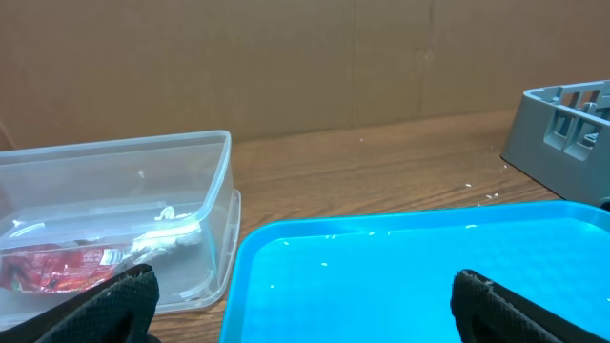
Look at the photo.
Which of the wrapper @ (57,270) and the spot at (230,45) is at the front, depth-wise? the wrapper @ (57,270)
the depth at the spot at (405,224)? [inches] 14.2 in
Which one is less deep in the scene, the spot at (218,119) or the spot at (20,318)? the spot at (20,318)
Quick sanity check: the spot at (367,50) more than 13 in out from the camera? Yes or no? yes
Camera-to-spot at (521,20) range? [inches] 23.1 in
